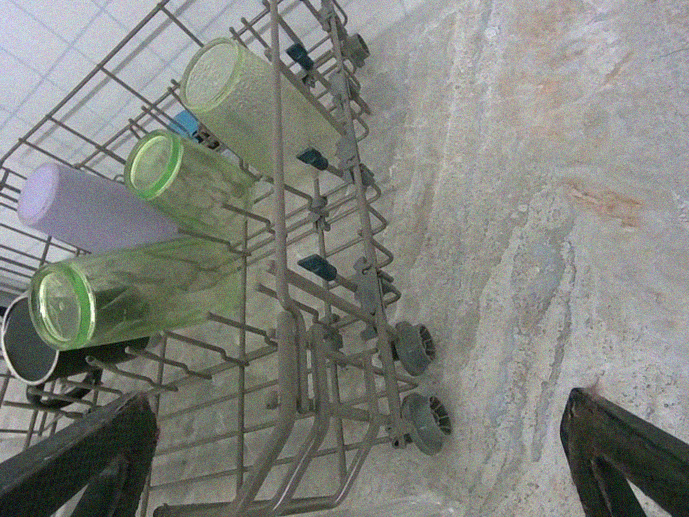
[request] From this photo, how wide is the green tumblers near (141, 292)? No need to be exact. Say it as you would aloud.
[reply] Seven centimetres.
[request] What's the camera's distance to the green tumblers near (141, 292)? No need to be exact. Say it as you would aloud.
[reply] Thirty-one centimetres.
